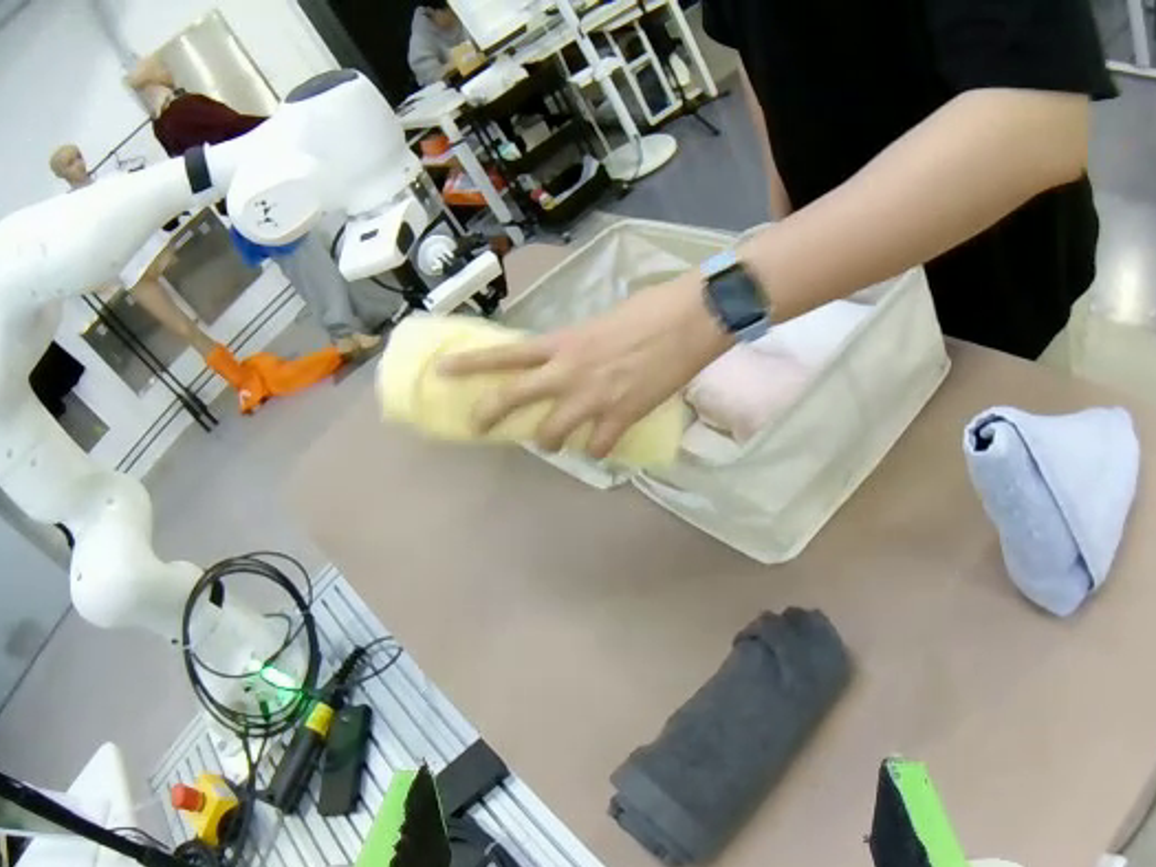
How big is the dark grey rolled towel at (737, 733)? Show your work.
True span ≈ 20.9 cm
Edge pixels: (639, 844), (834, 625)
Span in the image = √((834 − 639)² + (844 − 625)²) = 293 px
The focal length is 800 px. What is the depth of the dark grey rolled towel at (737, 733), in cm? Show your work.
Distance = focal length × true span / span in the image = 800 × 20.9 / 293 = 57.1 cm
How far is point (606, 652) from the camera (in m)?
0.71
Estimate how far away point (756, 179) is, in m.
2.93
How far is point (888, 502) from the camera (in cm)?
68.1
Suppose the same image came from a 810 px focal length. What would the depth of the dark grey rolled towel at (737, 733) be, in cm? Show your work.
Distance = focal length × true span / span in the image = 810 × 20.9 / 293 = 57.8 cm
